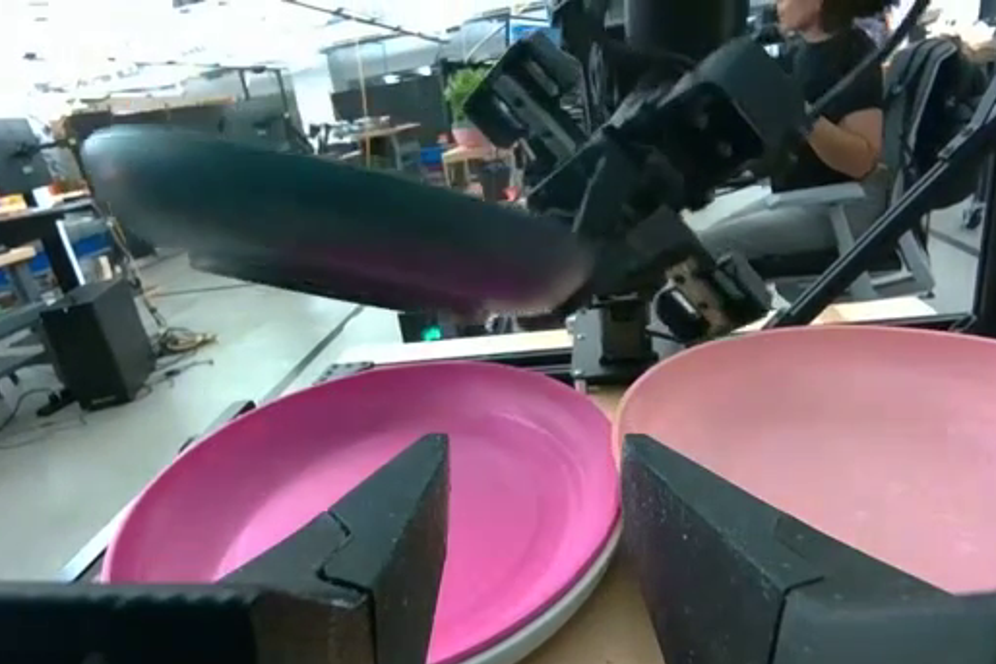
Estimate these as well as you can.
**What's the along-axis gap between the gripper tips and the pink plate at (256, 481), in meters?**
0.156

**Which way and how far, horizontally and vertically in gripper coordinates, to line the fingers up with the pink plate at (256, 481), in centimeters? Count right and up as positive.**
-11.8, -10.0

